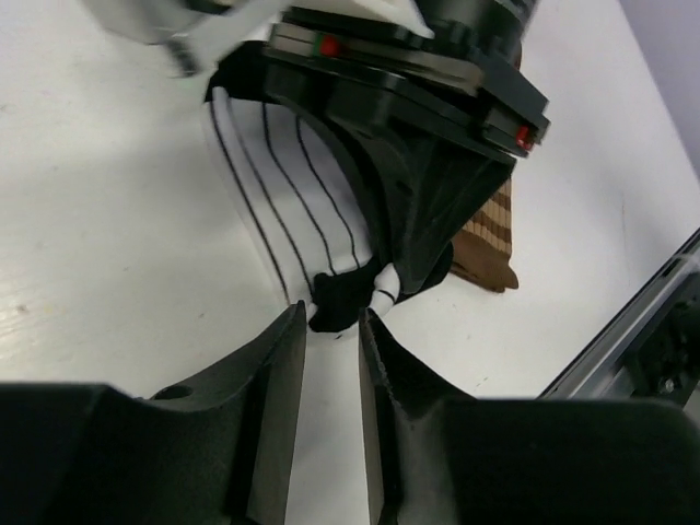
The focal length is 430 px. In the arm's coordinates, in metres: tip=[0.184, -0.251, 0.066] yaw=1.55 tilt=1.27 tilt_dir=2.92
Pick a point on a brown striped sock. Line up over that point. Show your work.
Brown striped sock: at (482, 243)
Going straight down, the gripper lands at: (268, 337)
Error right in the image ≈ 0.134 m
Error up in the image ≈ 0.072 m
Image right, in the arm's axes = (cos(yaw), sin(yaw)) = (cos(1.55), sin(1.55)) = (0.021, 1.000)
Image up, in the arm's axes = (-sin(yaw), cos(yaw)) = (-1.000, 0.021)
Move = error right × image right + error up × image up = 0.134 × (0.021, 1.000) + 0.072 × (-1.000, 0.021) = (-0.069, 0.136) m
Goal = tip + move = (0.184, -0.251) + (-0.069, 0.136) = (0.115, -0.115) m
Distance to move = √((-0.069)² + 0.136²) = 0.153 m
Lined up to begin with (within 0.02 m)? 0.153 ≥ 0.02, so no
